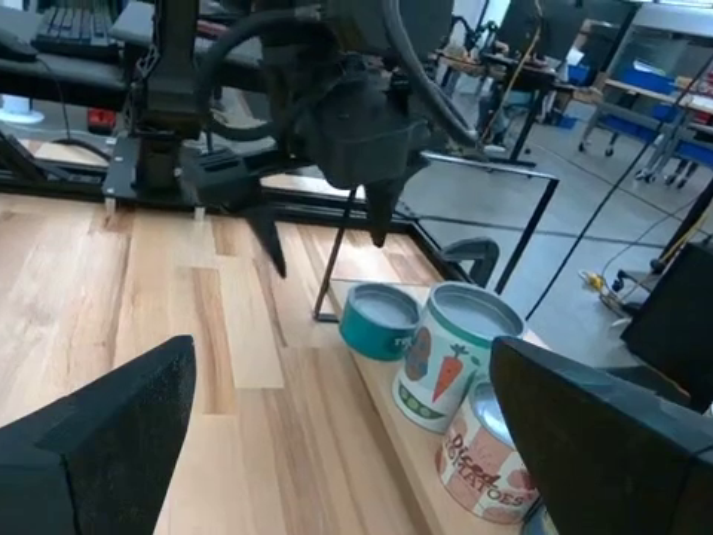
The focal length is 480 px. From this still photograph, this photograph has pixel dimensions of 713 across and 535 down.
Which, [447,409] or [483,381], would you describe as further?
[447,409]

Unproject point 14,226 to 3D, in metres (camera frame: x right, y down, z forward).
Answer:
(-0.364, -0.044, 0.474)

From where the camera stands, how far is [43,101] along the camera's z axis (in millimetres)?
814

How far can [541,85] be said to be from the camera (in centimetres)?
379.5

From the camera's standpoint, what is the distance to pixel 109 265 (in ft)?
1.52

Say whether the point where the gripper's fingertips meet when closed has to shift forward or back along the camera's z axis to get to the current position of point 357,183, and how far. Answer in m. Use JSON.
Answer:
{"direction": "forward", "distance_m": 0.164}

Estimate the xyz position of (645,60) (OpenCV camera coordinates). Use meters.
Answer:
(2.727, -1.970, 4.863)

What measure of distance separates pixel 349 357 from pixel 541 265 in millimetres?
2712

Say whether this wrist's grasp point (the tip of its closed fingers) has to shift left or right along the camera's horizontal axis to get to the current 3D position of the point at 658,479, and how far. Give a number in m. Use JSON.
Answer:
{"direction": "right", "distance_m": 0.041}

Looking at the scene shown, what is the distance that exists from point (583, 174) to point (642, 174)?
0.58m

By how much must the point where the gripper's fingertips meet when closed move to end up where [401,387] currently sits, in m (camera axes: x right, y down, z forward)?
(0.032, 0.065, 0.234)

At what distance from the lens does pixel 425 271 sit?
2.119 ft

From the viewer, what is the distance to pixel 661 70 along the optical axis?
4.79 metres

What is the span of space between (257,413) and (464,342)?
0.17 meters

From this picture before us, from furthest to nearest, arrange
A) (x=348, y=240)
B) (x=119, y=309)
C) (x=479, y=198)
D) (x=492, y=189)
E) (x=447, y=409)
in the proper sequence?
(x=492, y=189) → (x=479, y=198) → (x=348, y=240) → (x=119, y=309) → (x=447, y=409)

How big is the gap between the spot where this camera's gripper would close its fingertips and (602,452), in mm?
51

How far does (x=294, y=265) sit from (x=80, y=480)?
510 mm

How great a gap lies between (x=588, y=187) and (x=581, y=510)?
16.617ft

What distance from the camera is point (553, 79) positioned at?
375.4cm

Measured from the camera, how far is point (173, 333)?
0.41 metres

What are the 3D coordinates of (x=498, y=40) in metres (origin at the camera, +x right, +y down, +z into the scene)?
(1.074, -1.733, 3.806)

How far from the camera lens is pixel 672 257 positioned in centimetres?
263.8

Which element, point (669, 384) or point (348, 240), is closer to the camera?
point (348, 240)

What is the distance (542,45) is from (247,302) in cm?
396.9

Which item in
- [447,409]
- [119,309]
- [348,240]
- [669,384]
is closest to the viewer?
[447,409]

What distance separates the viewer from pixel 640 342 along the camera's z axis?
2303mm

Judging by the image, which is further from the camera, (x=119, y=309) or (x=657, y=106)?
(x=657, y=106)
